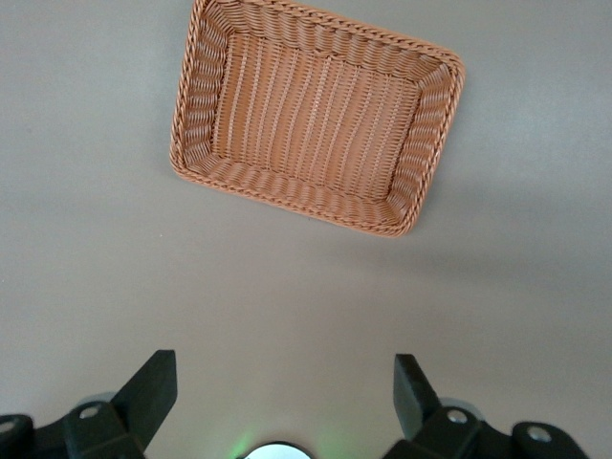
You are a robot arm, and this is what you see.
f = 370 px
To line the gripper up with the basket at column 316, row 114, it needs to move 20 millimetres to the right.
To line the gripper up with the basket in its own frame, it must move 200 millimetres up.
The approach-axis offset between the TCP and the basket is 383 millimetres.
